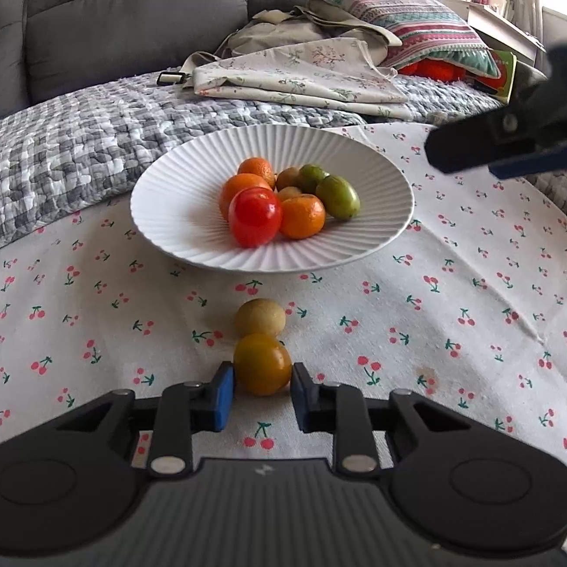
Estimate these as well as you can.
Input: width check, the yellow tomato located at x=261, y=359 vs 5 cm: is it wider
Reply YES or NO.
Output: NO
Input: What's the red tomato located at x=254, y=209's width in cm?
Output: 3.4
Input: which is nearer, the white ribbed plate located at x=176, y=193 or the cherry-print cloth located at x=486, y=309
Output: cherry-print cloth
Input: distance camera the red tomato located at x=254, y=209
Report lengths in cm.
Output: 19.4
